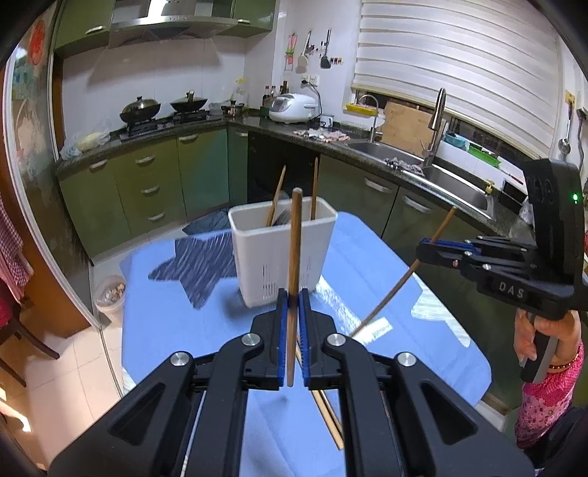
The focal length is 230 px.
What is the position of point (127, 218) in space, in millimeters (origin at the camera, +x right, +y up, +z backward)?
(-1158, 158, -1288)

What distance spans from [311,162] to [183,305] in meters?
0.910

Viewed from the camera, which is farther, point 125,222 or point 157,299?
point 125,222

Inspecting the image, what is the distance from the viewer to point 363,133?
4.212 ft

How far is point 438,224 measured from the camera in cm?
70.2

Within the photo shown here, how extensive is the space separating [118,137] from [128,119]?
0.157 metres

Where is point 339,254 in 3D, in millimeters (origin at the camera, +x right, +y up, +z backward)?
(105, -30, -492)

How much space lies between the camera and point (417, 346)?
314 mm

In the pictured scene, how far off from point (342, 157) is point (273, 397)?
0.904 meters

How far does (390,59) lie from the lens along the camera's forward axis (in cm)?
100.6

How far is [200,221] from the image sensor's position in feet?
5.793

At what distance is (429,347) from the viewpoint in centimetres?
31.1

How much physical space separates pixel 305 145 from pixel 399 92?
2.599 ft

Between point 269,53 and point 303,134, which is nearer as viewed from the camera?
point 303,134

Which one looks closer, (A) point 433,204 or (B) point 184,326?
(B) point 184,326

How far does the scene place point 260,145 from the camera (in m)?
1.292

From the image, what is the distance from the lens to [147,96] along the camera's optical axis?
4.249 ft
